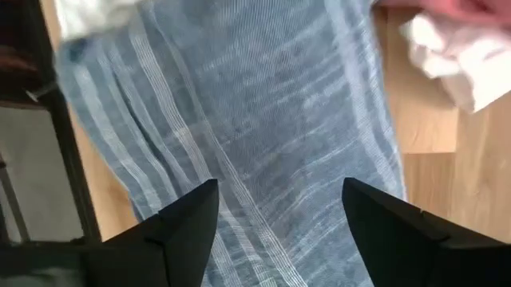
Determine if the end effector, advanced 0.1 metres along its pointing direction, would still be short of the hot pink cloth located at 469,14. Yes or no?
No
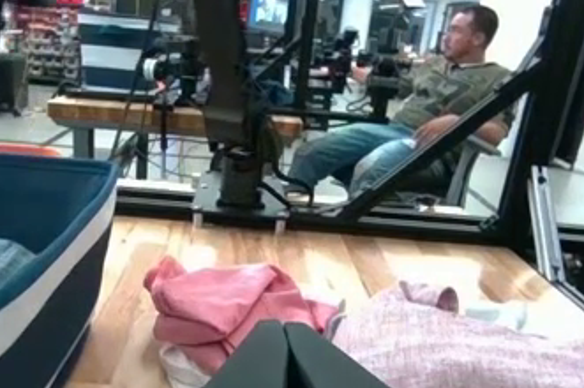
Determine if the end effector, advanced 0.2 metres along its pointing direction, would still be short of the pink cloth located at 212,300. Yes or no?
Yes
